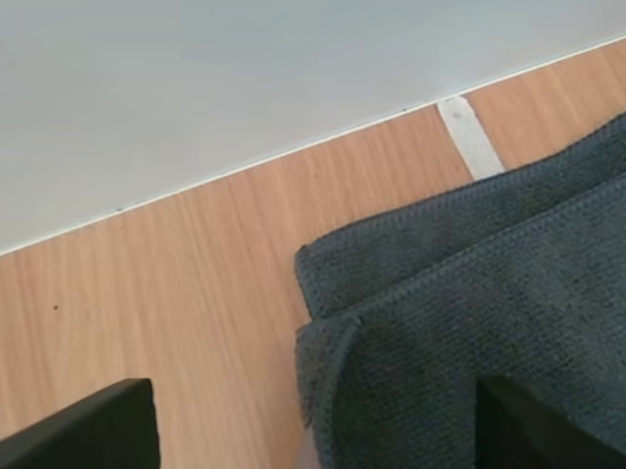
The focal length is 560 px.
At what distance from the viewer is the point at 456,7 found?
0.538 feet

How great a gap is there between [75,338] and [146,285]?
0.095 ft

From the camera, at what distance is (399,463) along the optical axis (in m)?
0.151

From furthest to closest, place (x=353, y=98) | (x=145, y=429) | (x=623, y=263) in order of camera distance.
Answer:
(x=353, y=98)
(x=623, y=263)
(x=145, y=429)

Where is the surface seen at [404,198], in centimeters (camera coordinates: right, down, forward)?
(3.2, -1.2, 19.2)

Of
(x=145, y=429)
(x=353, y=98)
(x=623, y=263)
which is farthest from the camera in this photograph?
(x=353, y=98)

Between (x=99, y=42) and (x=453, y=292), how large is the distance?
0.381 ft

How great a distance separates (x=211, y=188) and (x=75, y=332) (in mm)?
67

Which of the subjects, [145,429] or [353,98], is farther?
[353,98]

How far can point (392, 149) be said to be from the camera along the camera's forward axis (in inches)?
7.86

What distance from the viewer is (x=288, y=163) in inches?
8.07

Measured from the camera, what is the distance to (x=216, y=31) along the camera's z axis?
14.6cm

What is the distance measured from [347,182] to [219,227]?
0.047m

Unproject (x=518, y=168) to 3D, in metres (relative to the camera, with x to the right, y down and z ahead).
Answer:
(0.070, -0.023, 0.187)

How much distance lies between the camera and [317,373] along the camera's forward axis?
153mm

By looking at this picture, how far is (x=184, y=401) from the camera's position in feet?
0.595

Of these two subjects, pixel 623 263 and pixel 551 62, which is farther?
pixel 551 62

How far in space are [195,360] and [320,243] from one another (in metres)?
0.055

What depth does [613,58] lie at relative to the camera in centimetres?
19.8

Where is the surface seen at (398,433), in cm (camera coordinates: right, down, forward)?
(2.4, 5.7, 15.5)

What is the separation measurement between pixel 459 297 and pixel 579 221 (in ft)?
0.151

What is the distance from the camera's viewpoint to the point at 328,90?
7.16 inches

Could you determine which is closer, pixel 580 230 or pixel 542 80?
pixel 580 230
